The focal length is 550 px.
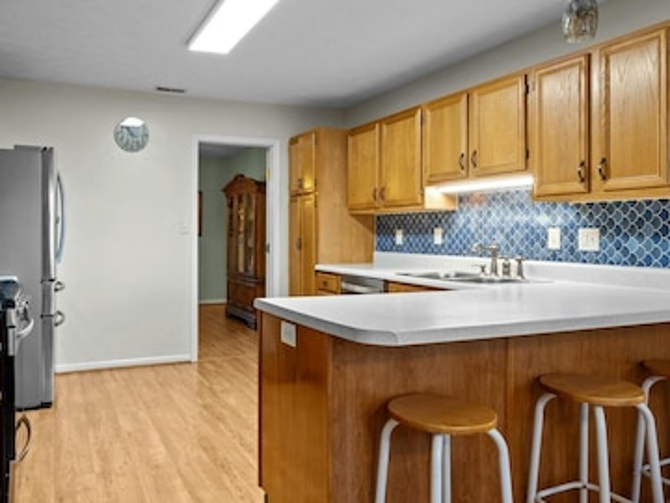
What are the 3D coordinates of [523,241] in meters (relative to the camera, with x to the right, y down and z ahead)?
(1.19, -0.07, 3.80)

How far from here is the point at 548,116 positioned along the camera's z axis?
3136 mm

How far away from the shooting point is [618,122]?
2.79m

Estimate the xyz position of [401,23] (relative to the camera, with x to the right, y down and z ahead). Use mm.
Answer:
(375, -1365, 3355)

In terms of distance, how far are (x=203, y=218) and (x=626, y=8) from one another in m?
6.53

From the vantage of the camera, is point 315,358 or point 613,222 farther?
point 613,222

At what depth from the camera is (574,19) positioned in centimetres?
204

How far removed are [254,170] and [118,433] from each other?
5.24m

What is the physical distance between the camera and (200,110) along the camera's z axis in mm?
4866

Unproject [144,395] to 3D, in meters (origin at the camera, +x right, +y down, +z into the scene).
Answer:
(-1.37, 1.02, 3.83)

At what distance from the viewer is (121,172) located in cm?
451

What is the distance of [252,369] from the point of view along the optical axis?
4.66m

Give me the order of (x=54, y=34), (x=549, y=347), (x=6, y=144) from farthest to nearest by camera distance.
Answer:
(x=6, y=144) → (x=54, y=34) → (x=549, y=347)

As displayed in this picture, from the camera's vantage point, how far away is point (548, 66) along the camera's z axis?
3.13 m

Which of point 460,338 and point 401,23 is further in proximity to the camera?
point 401,23

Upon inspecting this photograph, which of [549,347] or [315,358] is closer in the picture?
[315,358]

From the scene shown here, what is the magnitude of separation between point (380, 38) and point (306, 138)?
157 centimetres

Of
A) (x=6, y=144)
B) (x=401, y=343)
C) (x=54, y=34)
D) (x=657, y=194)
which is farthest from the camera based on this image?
(x=6, y=144)

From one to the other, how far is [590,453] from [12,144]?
4254 millimetres

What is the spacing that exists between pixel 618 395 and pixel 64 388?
358cm

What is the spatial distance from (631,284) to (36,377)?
3487 millimetres

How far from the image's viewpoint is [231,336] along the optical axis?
619 cm

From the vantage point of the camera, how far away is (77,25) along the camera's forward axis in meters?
3.07
